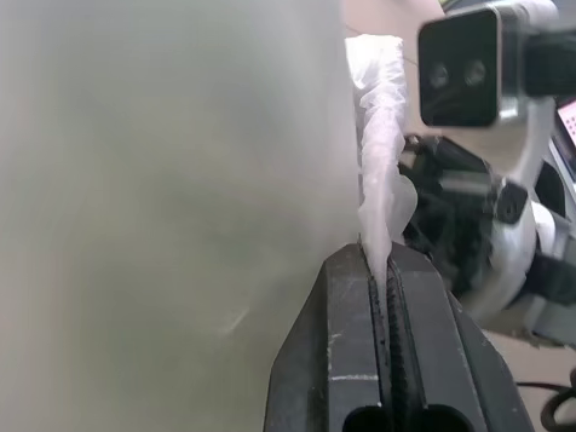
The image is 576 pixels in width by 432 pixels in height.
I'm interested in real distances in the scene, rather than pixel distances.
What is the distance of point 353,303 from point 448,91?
116 mm

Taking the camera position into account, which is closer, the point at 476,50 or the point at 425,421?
the point at 425,421

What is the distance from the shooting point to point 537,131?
6.06 inches

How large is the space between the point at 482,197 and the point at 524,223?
2.5 centimetres

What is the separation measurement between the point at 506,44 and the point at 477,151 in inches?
1.42

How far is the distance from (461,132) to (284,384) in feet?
0.427

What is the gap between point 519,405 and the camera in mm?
57

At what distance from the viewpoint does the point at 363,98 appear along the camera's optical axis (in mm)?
118

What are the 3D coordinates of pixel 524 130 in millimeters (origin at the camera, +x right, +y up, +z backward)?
(79, 29, -153)

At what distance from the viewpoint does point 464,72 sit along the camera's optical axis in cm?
15.5

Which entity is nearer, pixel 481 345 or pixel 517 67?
pixel 481 345

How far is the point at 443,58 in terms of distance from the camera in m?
0.160

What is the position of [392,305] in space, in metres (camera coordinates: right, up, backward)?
(0.016, -0.013, -0.070)

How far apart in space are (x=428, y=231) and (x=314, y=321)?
9.8cm

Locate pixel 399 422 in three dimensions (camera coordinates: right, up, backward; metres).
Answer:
(0.014, -0.026, -0.058)

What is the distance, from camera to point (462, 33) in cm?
15.3

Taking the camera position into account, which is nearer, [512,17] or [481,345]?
[481,345]

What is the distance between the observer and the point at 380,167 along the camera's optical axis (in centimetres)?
9.2

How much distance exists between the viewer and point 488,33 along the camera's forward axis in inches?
5.78

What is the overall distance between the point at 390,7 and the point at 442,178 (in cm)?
44.7

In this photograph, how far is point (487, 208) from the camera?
0.473 ft
